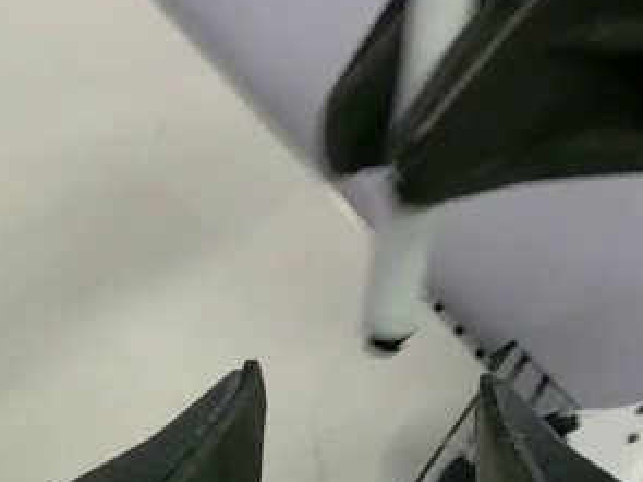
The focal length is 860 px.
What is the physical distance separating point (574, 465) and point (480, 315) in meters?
0.74

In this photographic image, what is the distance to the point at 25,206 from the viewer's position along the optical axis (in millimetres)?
576

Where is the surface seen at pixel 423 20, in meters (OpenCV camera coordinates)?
(0.016, -0.034, 0.132)

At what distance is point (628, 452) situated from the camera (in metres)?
0.46

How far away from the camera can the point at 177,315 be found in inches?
23.50

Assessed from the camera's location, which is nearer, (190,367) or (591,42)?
(591,42)

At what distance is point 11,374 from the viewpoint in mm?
495

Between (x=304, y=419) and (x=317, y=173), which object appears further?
(x=317, y=173)

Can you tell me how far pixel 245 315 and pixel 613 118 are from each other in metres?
0.49

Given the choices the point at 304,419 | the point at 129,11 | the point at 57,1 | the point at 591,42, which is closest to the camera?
the point at 591,42

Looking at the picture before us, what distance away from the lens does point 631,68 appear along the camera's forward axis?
16.2 cm

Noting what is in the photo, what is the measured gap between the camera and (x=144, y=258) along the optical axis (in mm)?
612

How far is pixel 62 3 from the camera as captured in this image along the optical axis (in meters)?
0.73

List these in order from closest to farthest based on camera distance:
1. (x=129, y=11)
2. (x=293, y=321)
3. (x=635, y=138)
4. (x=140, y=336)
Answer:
1. (x=635, y=138)
2. (x=140, y=336)
3. (x=293, y=321)
4. (x=129, y=11)

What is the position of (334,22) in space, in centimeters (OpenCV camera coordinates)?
(1.4, -20.1, 80.5)

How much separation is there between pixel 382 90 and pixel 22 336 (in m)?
0.43

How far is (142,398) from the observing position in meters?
0.54

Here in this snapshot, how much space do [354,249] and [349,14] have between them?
0.710 ft

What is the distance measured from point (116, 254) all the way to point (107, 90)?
16.5 cm

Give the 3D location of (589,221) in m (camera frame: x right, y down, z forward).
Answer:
(0.239, -0.017, 0.743)

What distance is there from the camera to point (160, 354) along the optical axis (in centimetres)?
56.7

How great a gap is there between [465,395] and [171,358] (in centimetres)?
28.7
